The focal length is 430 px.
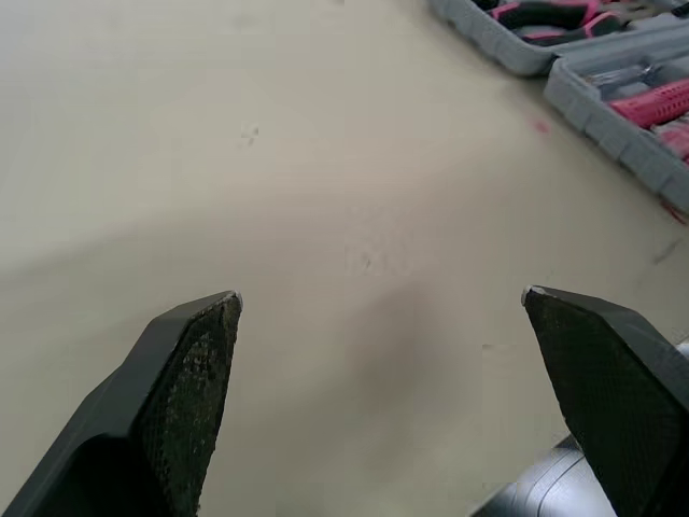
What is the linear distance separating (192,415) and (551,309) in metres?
0.075

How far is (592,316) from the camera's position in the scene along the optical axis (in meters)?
0.077

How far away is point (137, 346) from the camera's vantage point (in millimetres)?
69

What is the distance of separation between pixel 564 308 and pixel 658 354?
22 mm

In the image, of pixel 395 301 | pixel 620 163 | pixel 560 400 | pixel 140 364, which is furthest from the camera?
pixel 620 163

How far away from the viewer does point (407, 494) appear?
0.116 meters

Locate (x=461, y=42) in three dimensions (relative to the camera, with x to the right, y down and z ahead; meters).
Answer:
(0.074, -0.138, 0.269)

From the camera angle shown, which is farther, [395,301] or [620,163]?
[620,163]

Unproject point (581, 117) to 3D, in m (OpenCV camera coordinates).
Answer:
(0.123, -0.074, 0.219)

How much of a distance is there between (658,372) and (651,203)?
0.593 feet

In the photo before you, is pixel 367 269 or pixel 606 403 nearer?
pixel 606 403

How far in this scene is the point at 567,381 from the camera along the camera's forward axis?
8.5 centimetres

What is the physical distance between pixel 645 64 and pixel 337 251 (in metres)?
0.246

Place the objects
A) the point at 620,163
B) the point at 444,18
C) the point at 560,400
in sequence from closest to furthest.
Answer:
the point at 560,400
the point at 620,163
the point at 444,18

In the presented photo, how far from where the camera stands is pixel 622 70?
252 mm

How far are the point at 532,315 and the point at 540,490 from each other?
0.061 m

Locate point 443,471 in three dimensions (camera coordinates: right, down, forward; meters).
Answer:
(0.028, 0.061, 0.122)

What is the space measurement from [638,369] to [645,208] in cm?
17.6

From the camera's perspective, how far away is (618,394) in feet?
0.226

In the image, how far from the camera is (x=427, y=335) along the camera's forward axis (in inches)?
5.62

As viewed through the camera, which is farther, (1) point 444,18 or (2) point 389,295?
(1) point 444,18

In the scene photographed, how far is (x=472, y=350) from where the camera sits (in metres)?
0.141

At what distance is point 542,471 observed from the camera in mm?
128
